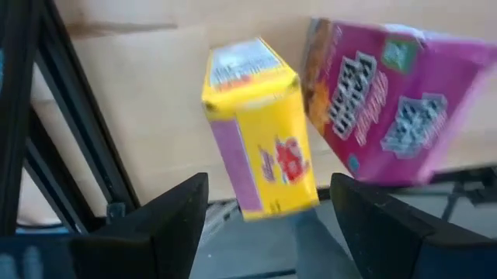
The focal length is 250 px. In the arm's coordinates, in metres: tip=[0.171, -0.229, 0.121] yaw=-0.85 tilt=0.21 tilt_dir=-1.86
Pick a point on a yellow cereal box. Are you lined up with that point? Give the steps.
Yellow cereal box: pixel (260, 132)
Where the gripper would land: (268, 170)
Gap right in the picture ≈ -0.004 m
Gap up in the picture ≈ 0.020 m
Picture right, in the arm's axes = (cos(yaw), sin(yaw)) = (cos(-0.85), sin(-0.85)) = (0.660, -0.751)
Picture up, in the arm's axes = (-sin(yaw), cos(yaw)) = (0.751, 0.660)
Move = gap right · picture right + gap up · picture up = -0.004 · (0.660, -0.751) + 0.020 · (0.751, 0.660) = (0.012, 0.016) m
New position = tip + move = (0.171, -0.229) + (0.012, 0.016) = (0.183, -0.213) m
Length of the move = √(0.012² + 0.016²) = 0.02000 m
Lined up (within 0.02 m)? 0.02000 ≥ 0.02, so no
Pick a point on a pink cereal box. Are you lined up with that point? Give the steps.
Pink cereal box: pixel (388, 101)
Where the gripper would land: (268, 170)
Gap right in the picture ≈ 0.055 m
Gap up in the picture ≈ 0.030 m
Picture right, in the arm's axes = (cos(yaw), sin(yaw)) = (cos(-0.85), sin(-0.85)) = (0.660, -0.751)
Picture up, in the arm's axes = (-sin(yaw), cos(yaw)) = (0.751, 0.660)
Move = gap right · picture right + gap up · picture up = 0.055 · (0.660, -0.751) + 0.030 · (0.751, 0.660) = (0.059, -0.022) m
New position = tip + move = (0.171, -0.229) + (0.059, -0.022) = (0.230, -0.251) m
Length of the move = √(0.059² + (-0.022)²) = 0.063 m
Lined up (within 0.02 m)? 0.063 ≥ 0.02, so no
